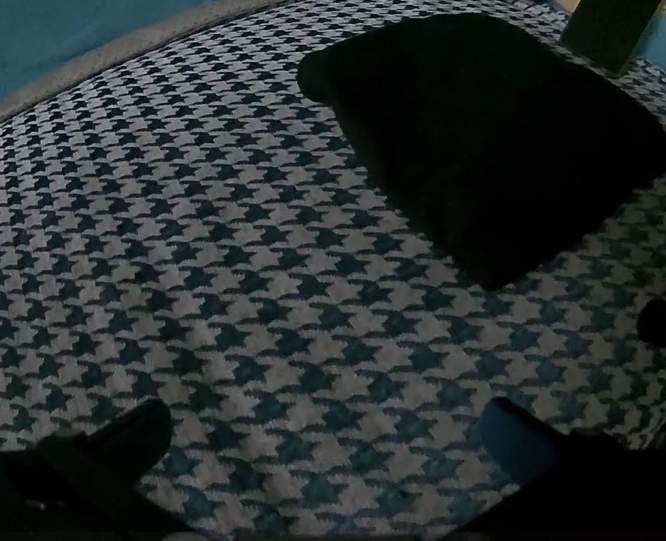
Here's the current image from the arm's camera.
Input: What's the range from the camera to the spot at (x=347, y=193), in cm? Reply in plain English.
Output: Maybe 28.1 cm.
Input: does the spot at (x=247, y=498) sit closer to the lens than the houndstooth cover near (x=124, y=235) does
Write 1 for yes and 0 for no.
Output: 1
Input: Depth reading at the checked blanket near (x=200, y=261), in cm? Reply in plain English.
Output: It's 25.6 cm away.
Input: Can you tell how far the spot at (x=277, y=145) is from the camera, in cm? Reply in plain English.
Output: Approximately 31.1 cm.
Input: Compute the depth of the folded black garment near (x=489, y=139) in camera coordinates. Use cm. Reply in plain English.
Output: That's 26.2 cm.
